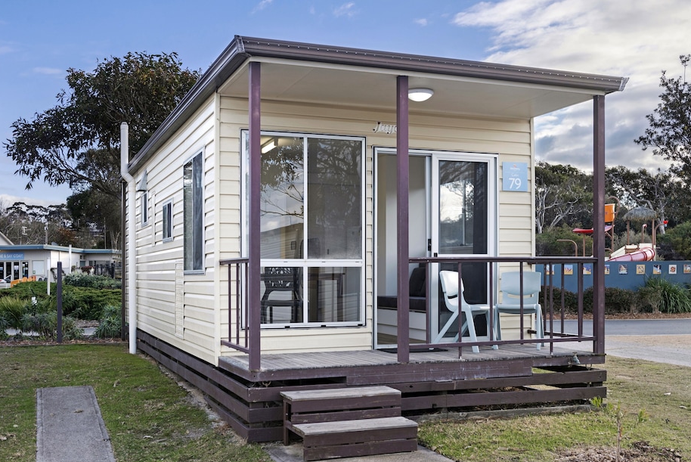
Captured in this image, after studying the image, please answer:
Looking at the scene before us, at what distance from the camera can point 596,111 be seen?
6.17 metres

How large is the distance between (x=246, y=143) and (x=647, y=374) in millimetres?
5548

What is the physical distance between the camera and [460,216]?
6.84 m

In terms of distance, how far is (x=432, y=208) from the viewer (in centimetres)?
661

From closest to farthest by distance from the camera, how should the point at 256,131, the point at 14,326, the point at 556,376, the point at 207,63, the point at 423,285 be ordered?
the point at 256,131
the point at 556,376
the point at 423,285
the point at 14,326
the point at 207,63

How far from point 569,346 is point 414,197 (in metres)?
4.00

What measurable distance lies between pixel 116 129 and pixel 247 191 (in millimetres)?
15431

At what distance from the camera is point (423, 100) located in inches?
249

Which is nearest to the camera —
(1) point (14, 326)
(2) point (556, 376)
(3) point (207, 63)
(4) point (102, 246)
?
(2) point (556, 376)

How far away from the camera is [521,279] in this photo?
230 inches

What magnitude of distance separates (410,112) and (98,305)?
502 inches

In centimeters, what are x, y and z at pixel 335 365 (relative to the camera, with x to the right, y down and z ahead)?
(-8, 101, 530)

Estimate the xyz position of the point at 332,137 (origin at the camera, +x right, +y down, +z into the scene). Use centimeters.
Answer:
(-12, -85, 640)

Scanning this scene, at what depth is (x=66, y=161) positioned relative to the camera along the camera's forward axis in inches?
852

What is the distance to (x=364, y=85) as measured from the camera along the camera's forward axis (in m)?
5.81

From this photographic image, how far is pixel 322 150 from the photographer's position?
6378 mm

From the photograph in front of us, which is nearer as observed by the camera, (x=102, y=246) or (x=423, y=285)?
(x=423, y=285)

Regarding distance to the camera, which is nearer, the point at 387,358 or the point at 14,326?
the point at 387,358

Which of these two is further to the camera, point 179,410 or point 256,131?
point 179,410

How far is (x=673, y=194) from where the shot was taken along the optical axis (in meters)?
20.6

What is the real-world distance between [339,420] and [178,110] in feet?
12.4

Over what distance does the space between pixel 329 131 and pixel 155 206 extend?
411cm

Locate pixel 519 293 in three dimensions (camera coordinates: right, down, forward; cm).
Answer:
(167, 59, 677)
